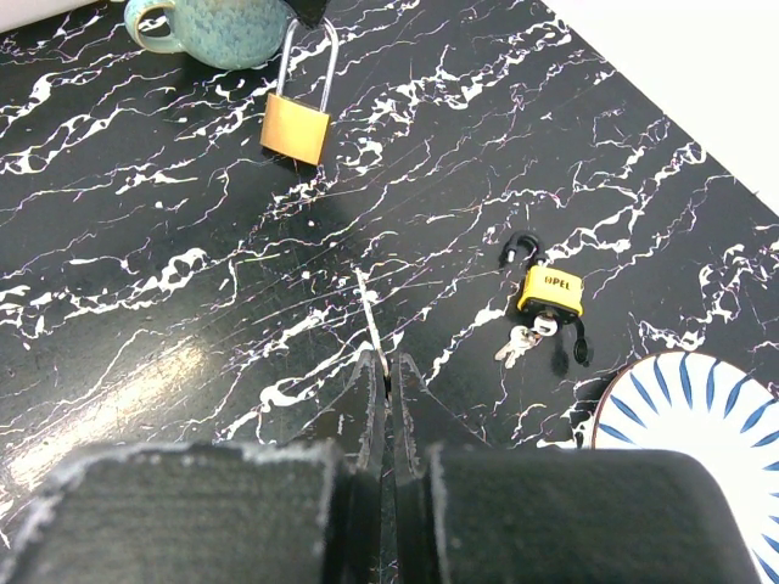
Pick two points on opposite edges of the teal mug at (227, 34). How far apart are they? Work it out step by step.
Actual size ≈ 12.9 cm
Edge pixels: (130, 34), (284, 34)
Apparent size = 284 − 130 = 154 px
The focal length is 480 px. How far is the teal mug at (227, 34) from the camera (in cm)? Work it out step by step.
Distance from the camera = focal length × actual size / apparent size = 480 × 12.9 / 154 = 40.2 cm
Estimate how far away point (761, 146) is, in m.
0.485
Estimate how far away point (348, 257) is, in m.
0.405
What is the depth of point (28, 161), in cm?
39.0
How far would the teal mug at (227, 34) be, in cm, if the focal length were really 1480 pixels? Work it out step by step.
Distance from the camera = focal length × actual size / apparent size = 1480 × 12.9 / 154 = 124.0 cm
